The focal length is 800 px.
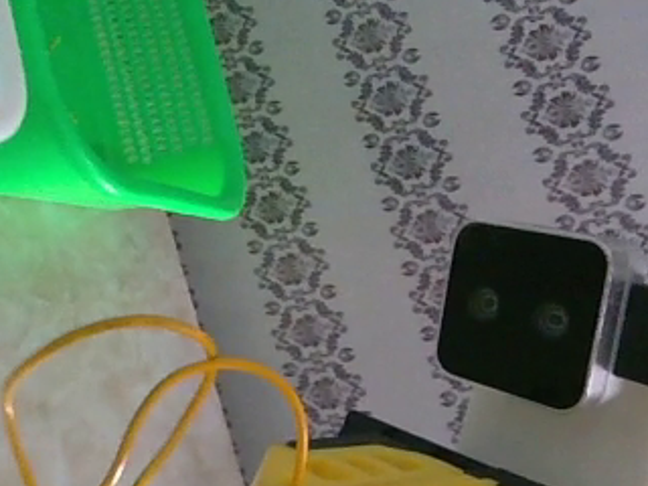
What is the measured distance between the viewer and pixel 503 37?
0.699 metres

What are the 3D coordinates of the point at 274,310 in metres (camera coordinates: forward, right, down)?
(0.745, -0.048, 0.064)

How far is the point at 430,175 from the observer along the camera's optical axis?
0.714 meters

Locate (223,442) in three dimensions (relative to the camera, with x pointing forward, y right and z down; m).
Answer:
(0.655, -0.084, 0.166)

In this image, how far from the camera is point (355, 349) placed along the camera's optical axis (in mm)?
728

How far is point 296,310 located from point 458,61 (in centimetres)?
26.2

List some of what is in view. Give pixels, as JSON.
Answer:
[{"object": "yellow cable", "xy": [11, 424]}]

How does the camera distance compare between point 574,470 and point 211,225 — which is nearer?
point 574,470

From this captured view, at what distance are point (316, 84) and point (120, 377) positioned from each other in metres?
0.342

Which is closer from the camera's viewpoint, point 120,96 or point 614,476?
point 614,476

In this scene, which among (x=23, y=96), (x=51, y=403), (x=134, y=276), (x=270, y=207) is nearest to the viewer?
(x=23, y=96)

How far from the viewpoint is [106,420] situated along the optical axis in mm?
495

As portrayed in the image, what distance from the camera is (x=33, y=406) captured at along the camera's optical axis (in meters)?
0.429

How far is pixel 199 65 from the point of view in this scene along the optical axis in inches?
23.79

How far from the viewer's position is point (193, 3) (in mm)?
610

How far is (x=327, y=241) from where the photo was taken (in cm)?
73.5

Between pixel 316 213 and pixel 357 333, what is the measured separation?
0.115 metres

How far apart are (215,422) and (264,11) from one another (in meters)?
0.379
